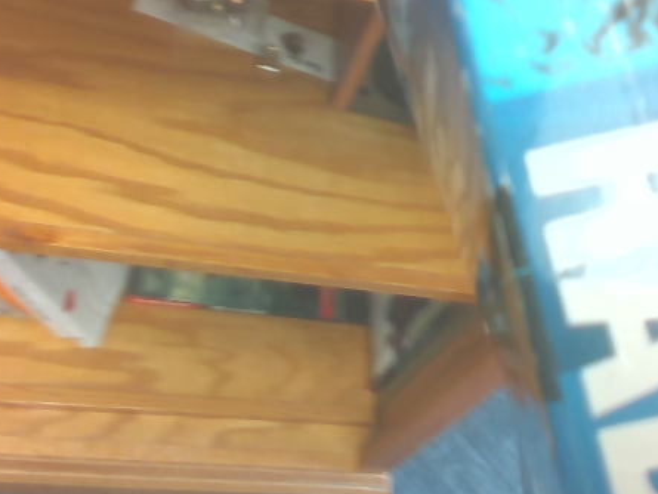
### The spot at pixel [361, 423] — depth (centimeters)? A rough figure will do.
99 centimeters.

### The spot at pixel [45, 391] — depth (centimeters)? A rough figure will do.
90 centimeters.

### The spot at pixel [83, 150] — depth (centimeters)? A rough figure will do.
61 centimeters.

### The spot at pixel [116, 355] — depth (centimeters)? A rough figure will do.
93 centimeters.

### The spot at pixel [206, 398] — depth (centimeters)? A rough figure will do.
94 centimeters.

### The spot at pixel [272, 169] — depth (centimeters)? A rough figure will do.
64 centimeters.

